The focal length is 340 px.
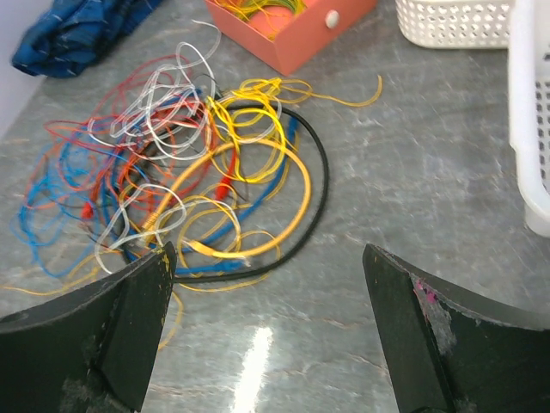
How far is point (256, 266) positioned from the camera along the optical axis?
1.184 ft

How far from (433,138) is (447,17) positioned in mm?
134

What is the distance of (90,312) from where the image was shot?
0.082 m

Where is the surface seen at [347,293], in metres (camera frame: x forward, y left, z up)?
(0.324, -0.072, -0.083)

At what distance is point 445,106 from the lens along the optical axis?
1.264 ft

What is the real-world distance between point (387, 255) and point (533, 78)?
0.772 ft

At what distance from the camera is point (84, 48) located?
1.938 feet

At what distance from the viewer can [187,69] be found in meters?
0.542

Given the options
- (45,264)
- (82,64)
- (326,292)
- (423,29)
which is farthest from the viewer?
(82,64)

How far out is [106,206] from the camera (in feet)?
1.450

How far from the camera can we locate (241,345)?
1.079 feet

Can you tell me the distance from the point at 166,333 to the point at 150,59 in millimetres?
464

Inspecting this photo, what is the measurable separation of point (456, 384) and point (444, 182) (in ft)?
1.014

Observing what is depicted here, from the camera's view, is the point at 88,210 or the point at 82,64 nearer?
the point at 88,210

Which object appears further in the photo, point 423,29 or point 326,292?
point 423,29

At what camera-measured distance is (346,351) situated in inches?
11.87

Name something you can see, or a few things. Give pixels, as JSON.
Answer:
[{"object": "cables", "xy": [184, 176]}]

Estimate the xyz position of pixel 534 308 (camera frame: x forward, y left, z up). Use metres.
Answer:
(0.278, -0.218, -0.084)
